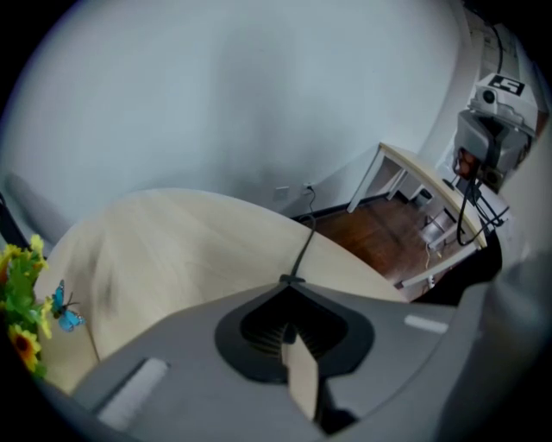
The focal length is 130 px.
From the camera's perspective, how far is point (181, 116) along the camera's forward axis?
10.99 inches

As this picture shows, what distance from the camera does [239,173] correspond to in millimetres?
538

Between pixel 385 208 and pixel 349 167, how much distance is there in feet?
4.331

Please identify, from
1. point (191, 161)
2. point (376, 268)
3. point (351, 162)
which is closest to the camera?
point (191, 161)

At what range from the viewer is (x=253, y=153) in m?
0.491

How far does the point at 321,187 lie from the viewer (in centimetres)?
85.7

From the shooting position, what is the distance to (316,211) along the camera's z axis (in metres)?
1.085

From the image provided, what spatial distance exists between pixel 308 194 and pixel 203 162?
64.9 cm

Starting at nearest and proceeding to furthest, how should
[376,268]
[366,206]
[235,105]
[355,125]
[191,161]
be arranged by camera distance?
[235,105] < [191,161] < [355,125] < [376,268] < [366,206]

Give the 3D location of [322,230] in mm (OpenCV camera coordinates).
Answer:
(424, 93, 1189)

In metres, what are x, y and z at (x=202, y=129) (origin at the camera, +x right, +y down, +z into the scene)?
(-0.244, -0.298, 0.339)

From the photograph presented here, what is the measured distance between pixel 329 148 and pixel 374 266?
1.172 m

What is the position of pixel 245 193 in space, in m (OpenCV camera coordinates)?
(-0.161, -0.134, 0.639)

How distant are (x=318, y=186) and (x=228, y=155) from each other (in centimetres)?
59.8

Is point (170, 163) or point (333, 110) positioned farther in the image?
point (333, 110)

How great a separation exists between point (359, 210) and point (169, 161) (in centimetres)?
174.5

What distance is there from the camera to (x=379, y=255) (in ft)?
3.750

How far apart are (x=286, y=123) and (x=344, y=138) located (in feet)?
1.207

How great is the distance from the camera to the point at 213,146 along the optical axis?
1.316 ft

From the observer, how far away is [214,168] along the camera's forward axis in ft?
1.537

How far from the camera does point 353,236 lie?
1.207 meters

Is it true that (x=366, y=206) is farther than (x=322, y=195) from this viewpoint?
Yes

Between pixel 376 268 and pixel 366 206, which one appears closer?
pixel 376 268
